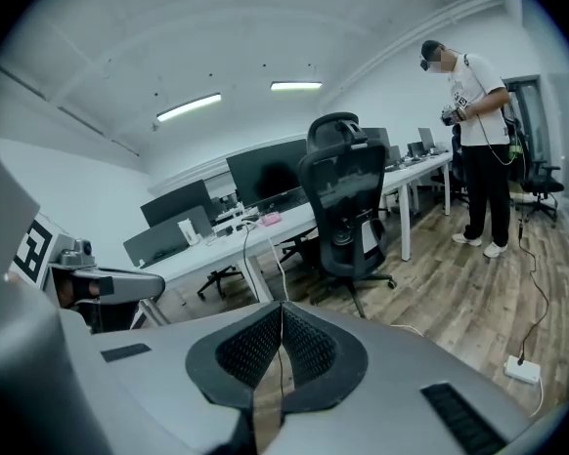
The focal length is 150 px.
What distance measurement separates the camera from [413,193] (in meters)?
1.783

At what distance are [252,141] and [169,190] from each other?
2.398 m

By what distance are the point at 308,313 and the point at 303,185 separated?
534mm

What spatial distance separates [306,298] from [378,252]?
2.386 feet

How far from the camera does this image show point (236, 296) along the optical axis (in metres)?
1.512

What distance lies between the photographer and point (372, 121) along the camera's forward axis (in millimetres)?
2631

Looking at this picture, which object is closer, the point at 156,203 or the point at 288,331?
the point at 288,331

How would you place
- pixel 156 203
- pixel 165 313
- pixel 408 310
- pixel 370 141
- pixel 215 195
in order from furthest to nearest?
pixel 215 195 → pixel 165 313 → pixel 156 203 → pixel 408 310 → pixel 370 141

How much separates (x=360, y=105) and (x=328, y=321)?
4291 mm

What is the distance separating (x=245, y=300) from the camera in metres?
1.407

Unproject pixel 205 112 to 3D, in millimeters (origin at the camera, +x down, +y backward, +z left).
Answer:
(-2777, -2820, 1901)

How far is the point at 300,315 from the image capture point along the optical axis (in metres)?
0.086

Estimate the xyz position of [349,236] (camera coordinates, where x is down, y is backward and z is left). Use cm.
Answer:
(5.0, -76.2, -35.1)

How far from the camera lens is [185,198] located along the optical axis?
3.609ft

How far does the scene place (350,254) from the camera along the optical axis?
742 mm

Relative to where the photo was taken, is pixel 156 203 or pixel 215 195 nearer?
pixel 156 203

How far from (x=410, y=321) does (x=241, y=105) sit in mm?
4710

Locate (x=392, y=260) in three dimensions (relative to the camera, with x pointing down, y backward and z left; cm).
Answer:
(30.0, -116.9, -99.2)

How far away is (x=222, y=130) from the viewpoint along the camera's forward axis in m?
3.122

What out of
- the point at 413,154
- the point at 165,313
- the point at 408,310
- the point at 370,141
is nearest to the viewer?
the point at 370,141

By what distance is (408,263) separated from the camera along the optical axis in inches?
41.27

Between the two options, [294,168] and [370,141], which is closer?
[370,141]

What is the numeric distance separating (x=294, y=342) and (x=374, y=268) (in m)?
0.860
